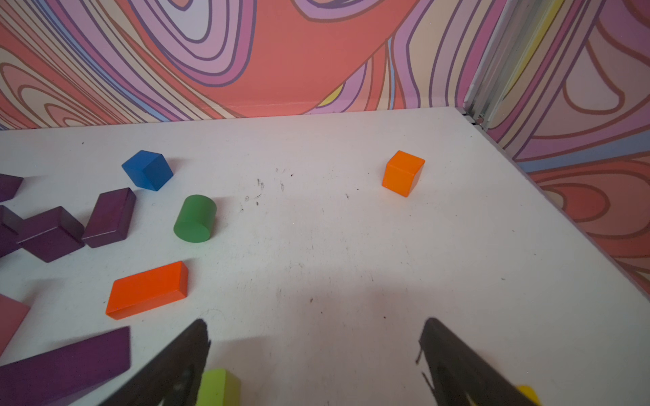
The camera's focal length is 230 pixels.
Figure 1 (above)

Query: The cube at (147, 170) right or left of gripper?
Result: left
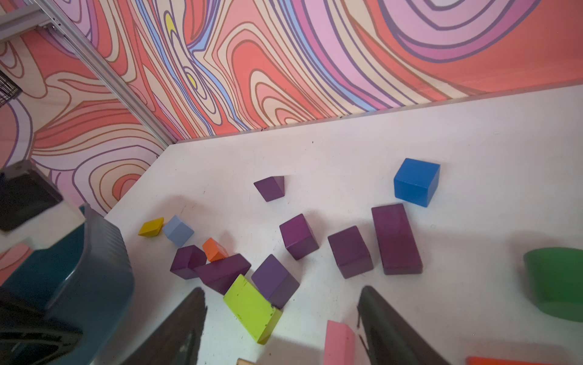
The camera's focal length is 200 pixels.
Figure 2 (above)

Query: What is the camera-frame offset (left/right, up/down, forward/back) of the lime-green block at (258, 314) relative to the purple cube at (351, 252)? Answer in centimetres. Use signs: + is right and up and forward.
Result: [-8.4, -6.1, 1.6]
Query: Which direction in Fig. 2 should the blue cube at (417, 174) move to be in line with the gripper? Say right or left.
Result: left
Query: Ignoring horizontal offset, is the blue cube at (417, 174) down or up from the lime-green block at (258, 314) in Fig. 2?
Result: up
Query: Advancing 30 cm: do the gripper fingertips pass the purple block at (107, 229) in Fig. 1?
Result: Yes
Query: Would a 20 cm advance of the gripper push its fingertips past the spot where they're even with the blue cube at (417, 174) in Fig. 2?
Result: Yes
